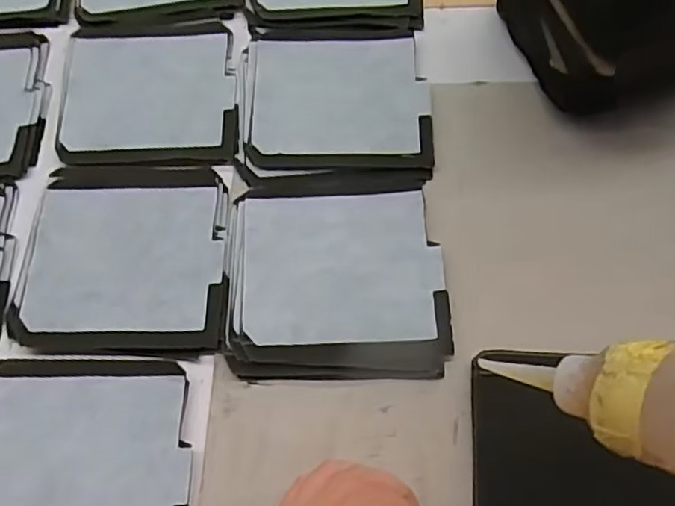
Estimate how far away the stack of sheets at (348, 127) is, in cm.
45.7
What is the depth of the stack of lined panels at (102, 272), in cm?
41.8
